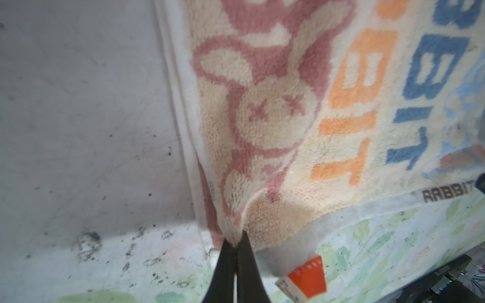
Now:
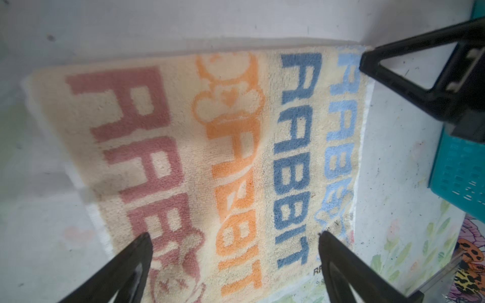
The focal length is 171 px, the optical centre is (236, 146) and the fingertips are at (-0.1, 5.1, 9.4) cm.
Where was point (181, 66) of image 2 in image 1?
out of view
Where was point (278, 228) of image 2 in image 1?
[406, 94]
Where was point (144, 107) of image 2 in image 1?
out of view
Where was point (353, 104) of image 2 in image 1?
out of view
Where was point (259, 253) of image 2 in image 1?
[375, 127]
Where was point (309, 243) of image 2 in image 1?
[428, 137]
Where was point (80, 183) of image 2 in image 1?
out of view
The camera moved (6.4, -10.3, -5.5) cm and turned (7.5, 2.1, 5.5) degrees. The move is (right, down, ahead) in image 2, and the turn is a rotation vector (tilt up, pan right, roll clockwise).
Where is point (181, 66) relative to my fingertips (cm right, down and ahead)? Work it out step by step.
In image 1: out of view, so can't triangulate
Depth by eye ≈ 11.4 cm
Right of the camera ≈ -3.7 cm
Down from the camera ≈ -5.0 cm
Offset = (right, down, depth) − fingertips = (-3.7, -5.0, 11.4) − (-0.1, 5.1, 9.4) = (-3.6, -10.1, 2.0) cm
Between the fingers? no
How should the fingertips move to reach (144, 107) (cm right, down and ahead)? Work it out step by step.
In image 1: out of view, so can't triangulate
Depth by eye ≈ 11.2 cm
Right of the camera ≈ -6.1 cm
Down from the camera ≈ -2.4 cm
Offset = (right, down, depth) − fingertips = (-6.1, -2.4, 11.2) − (-0.1, 5.1, 9.4) = (-6.0, -7.5, 1.8) cm
Between the fingers? no
